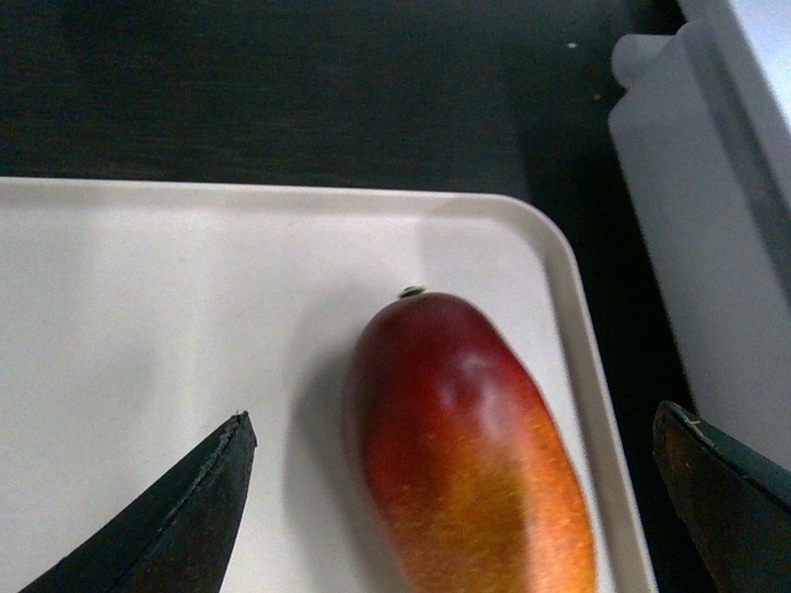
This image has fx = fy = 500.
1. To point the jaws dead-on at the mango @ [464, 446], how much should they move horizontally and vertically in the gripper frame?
Right: 0.2in; down: 0.9in.
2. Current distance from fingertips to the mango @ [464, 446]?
1.1in.
